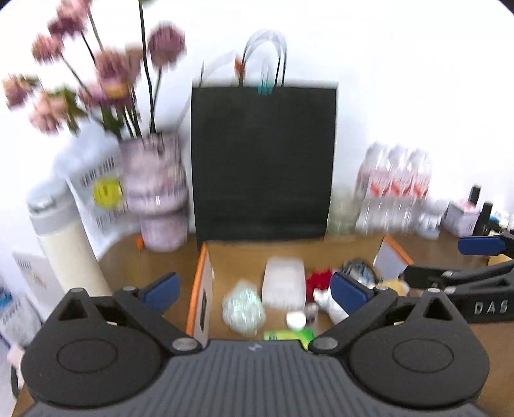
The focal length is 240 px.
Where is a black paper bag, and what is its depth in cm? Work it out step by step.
Position in the image: (263, 160)
Opposite edges: (192, 164), (333, 160)
Size in pixels = √((333 − 192)² + (164 − 160)²) = 141 px
Actual size ≈ 24.4 cm
Depth = focal length × actual size / size in pixels = 240 × 24.4 / 141 = 41.5 cm
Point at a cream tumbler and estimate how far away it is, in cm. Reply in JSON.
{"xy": [60, 251], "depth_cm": 19.3}
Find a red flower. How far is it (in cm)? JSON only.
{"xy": [318, 281], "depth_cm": 33.0}
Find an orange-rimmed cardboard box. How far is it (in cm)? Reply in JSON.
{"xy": [196, 288], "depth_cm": 28.6}
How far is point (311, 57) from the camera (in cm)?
40.5
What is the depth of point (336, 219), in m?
0.510
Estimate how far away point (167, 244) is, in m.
0.475
